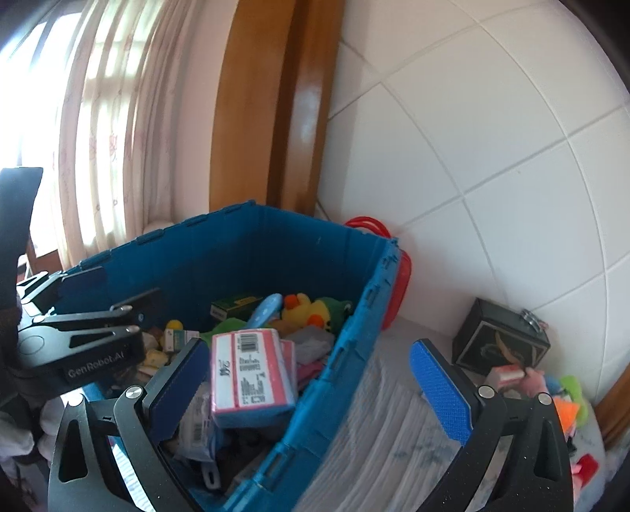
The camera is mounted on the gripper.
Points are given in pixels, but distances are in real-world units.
[request] What is the distance between the point at (374,460) and the point at (391,70), measured point to point? Answer in a sentence.
[reply] They're about 95.5 cm apart.
[request] distance from the point at (353,159) to the point at (230,454)? Tell me briefly.
[reply] approx 76.3 cm
[request] Distance of the point at (353,159) from the lens? Tell me briefly.
[reply] About 67.5 cm from the camera.
[request] Tell me the distance from the viewpoint to the point at (174,141). Tell me briefly.
[reply] 111.0 cm, roughly.
[request] I'd like the distance from the camera to the point at (391,70). Answer in a sentence.
[reply] I'd estimate 50.2 cm.
[request] What is the distance between the point at (264,95) and the point at (208,143), measured point to point? Tell me briefly.
[reply] 57.3 cm
